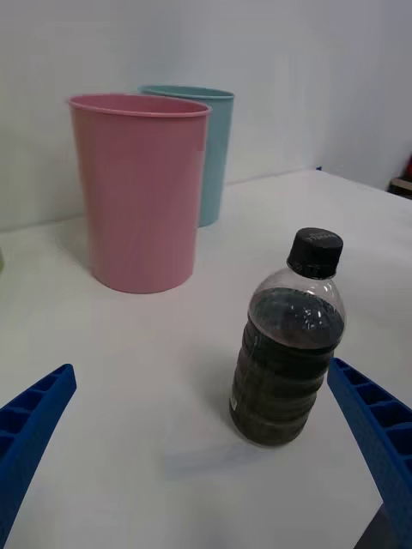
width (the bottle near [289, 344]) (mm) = 65
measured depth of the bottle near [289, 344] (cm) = 22
